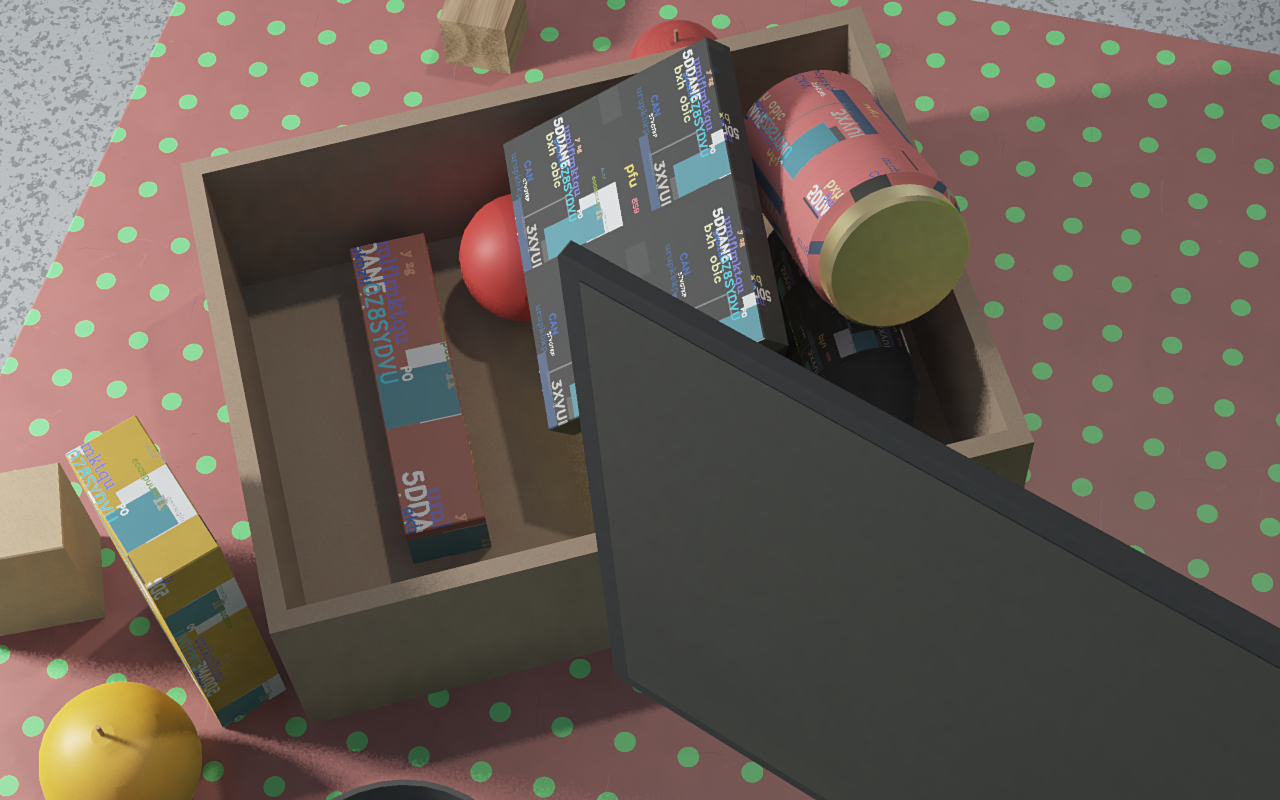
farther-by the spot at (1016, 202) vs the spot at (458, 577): 0.24 metres
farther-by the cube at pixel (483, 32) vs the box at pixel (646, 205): 0.20 metres
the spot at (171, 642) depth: 1.23 metres
